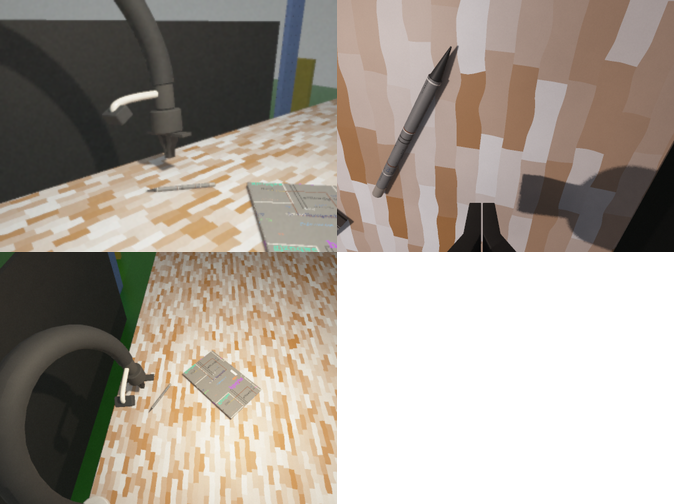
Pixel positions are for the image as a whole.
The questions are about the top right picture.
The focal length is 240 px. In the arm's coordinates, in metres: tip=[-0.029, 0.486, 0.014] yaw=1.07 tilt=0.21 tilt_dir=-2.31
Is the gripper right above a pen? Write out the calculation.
Pen: at (412, 124)
Where the gripper would land: (493, 174)
Offset right in the image: about -0.052 m
Offset up in the image: about 0.037 m
Image right, in the arm's axes = (cos(yaw), sin(yaw)) = (cos(1.07), sin(1.07)) = (0.480, 0.877)
Image up, in the arm's axes = (-sin(yaw), cos(yaw)) = (-0.877, 0.480)
Move = offset right * image right + offset up * image up = -0.052 * (0.480, 0.877) + 0.037 * (-0.877, 0.480) = (-0.057, -0.028) m
New position = tip + move = (-0.029, 0.486) + (-0.057, -0.028) = (-0.086, 0.458) m
Distance to move = sqrt((-0.057)^2 + (-0.028)^2) = 0.064 m
Lined up (within 0.02 m)? 0.064 >= 0.02, so no
